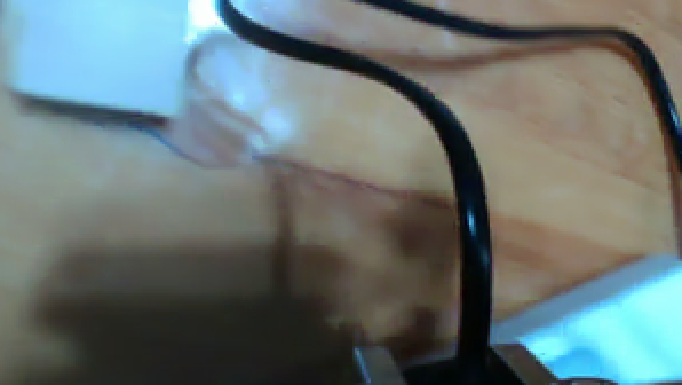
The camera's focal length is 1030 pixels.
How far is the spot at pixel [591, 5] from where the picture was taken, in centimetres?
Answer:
37.5 cm
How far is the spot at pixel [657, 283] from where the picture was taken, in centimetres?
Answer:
35.1 cm
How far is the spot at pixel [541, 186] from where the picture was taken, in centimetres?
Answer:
37.6 cm
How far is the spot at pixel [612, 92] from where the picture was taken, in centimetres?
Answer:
37.8 cm
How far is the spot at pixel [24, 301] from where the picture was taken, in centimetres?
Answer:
34.4 cm
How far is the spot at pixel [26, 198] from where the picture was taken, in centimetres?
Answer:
34.2 cm
